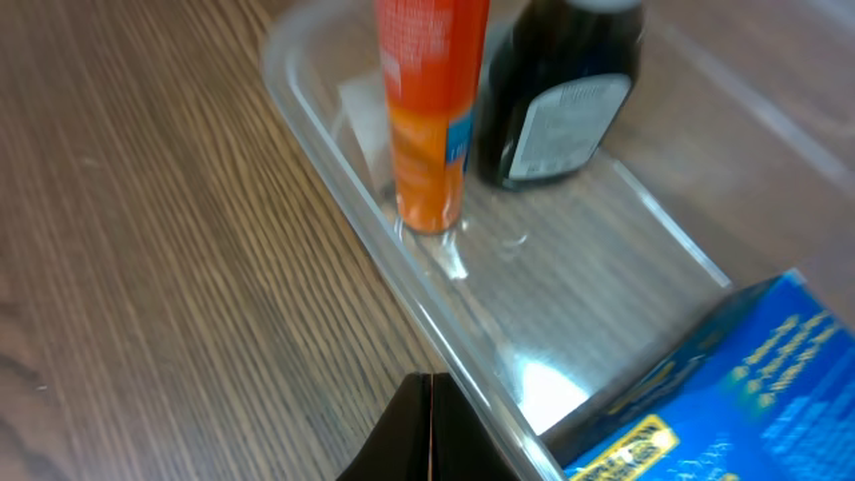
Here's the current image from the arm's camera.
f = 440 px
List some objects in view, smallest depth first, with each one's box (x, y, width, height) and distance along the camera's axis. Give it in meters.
- blue box: [565, 271, 290, 210], 0.132 m
- dark bottle: [477, 0, 167, 188], 0.137 m
- clear plastic bin: [263, 0, 591, 480], 0.181 m

